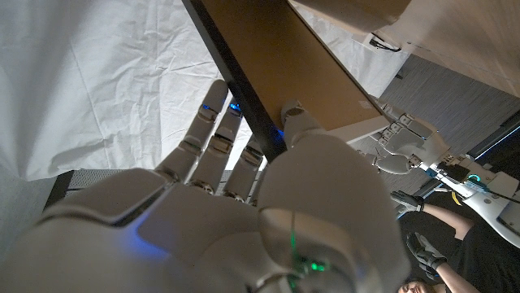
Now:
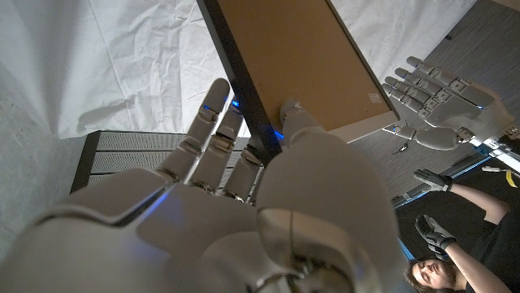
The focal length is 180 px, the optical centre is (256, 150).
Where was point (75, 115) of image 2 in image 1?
[48, 157]
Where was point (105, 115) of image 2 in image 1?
[80, 154]
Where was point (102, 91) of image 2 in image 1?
[80, 132]
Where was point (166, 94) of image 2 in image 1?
[146, 132]
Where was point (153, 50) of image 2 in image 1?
[134, 94]
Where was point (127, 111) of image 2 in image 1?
[104, 150]
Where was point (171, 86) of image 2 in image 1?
[151, 125]
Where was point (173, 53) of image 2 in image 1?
[153, 96]
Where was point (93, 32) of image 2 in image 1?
[76, 81]
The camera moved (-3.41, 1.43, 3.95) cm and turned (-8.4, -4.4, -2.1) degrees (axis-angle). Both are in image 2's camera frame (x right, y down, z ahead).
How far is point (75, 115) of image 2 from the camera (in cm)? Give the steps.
Match in image 1: (48, 157)
Lens distortion: small
With the camera's turn undone = (48, 157) rotated by (8.4, 4.4, 2.1) degrees = (77, 124)
Shift in y = 124 - 115 = 9 px, too small to triangulate
Depth by eye ~ 68.7 cm
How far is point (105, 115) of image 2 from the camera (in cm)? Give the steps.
Match in image 1: (80, 154)
Lens distortion: small
With the camera's turn undone = (80, 154) rotated by (8.4, 4.4, 2.1) degrees = (104, 122)
Shift in y = 122 - 115 = 7 px, too small to triangulate
Depth by eye ~ 71.8 cm
